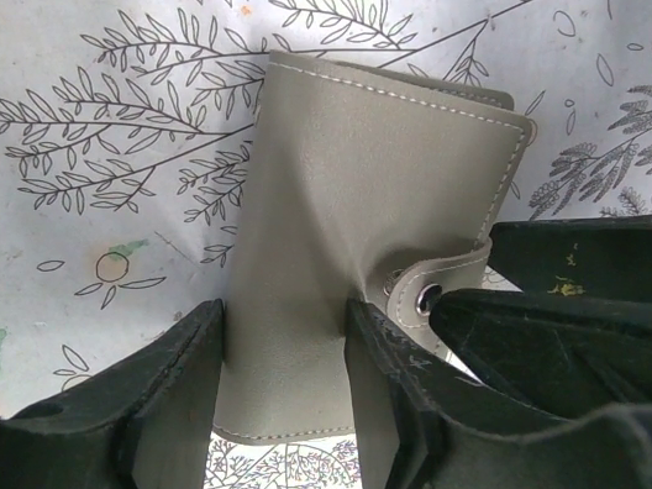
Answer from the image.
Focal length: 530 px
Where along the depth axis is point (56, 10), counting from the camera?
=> approximately 111 mm
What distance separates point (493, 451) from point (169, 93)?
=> approximately 111 mm
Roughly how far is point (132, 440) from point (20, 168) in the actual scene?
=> approximately 85 mm
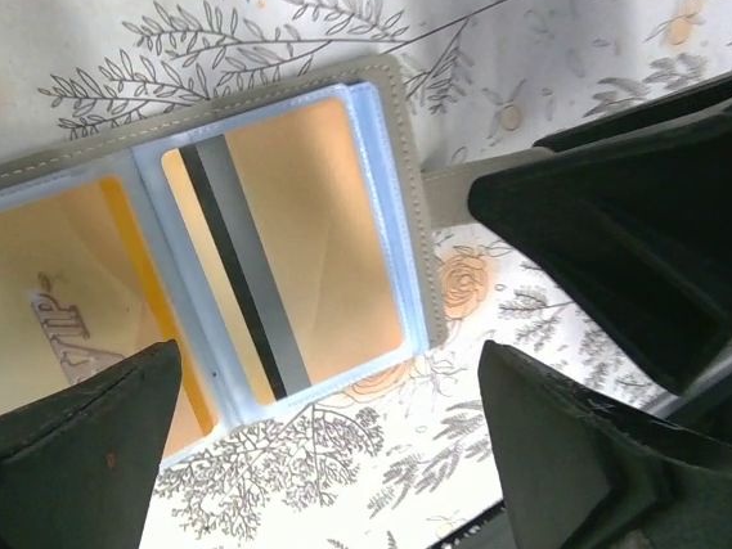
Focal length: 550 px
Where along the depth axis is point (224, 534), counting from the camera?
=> approximately 197 mm
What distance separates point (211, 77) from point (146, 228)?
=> approximately 47 mm
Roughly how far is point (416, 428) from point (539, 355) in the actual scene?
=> approximately 65 mm
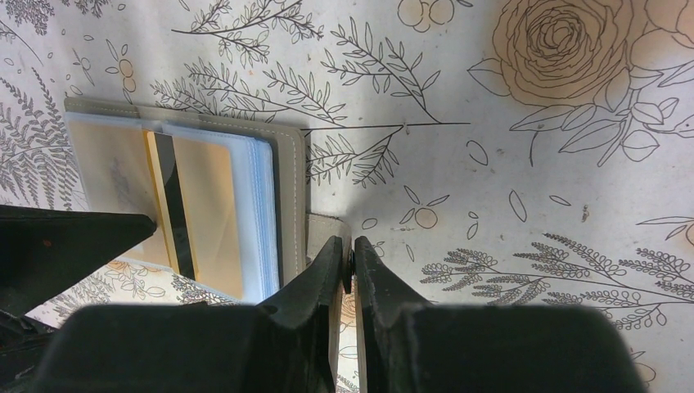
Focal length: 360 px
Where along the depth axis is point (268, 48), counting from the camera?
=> approximately 147 mm
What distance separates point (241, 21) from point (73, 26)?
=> approximately 110 mm
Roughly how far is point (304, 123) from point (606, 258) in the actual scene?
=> approximately 126 mm
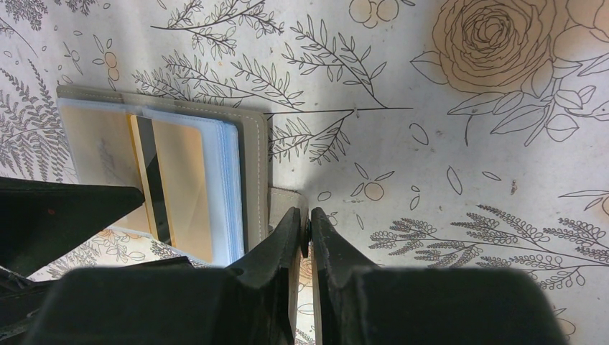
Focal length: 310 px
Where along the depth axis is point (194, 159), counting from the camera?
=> approximately 166 mm
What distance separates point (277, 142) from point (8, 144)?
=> approximately 263 mm
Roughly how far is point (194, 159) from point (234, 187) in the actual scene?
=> approximately 28 mm
